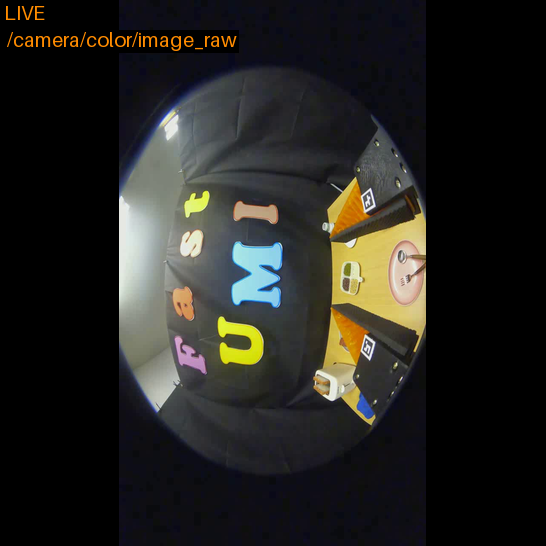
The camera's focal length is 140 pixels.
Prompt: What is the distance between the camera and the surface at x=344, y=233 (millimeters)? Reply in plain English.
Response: 112 millimetres, roughly.

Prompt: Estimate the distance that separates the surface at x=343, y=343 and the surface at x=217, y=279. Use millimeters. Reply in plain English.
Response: They're about 816 millimetres apart.

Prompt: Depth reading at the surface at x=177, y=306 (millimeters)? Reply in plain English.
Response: Maybe 636 millimetres.

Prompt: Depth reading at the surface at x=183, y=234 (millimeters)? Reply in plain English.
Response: The surface at x=183, y=234 sits about 701 millimetres away.

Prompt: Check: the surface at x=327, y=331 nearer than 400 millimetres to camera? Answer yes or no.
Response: no

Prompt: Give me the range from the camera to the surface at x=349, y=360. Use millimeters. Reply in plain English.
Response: The depth is 489 millimetres.

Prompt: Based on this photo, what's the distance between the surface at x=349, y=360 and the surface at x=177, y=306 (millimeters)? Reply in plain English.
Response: roughly 1165 millimetres

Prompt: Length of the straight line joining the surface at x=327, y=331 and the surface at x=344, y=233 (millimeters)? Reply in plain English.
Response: It's about 842 millimetres.

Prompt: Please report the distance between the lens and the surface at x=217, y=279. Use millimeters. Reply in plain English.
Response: 708 millimetres or so.

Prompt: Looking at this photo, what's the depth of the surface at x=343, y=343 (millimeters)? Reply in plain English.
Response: The surface at x=343, y=343 sits about 524 millimetres away.

